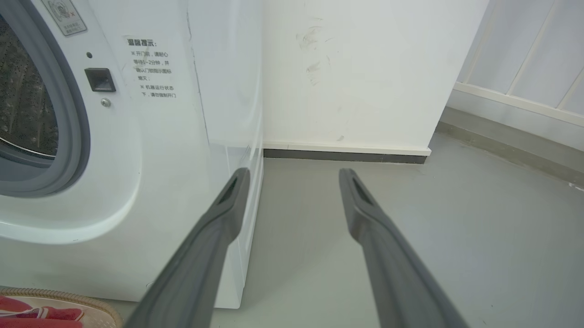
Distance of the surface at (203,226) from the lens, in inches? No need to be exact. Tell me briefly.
Somewhere near 3 in.
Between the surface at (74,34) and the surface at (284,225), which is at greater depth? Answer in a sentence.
The surface at (284,225) is the farther one.
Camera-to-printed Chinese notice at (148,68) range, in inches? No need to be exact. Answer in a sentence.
The printed Chinese notice at (148,68) sits about 7 in away.
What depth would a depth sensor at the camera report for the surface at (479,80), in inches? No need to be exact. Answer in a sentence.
It's 48 in away.
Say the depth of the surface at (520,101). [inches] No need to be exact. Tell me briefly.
About 45 in.
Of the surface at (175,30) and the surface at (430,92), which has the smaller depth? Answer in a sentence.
The surface at (175,30) is nearer the lens.
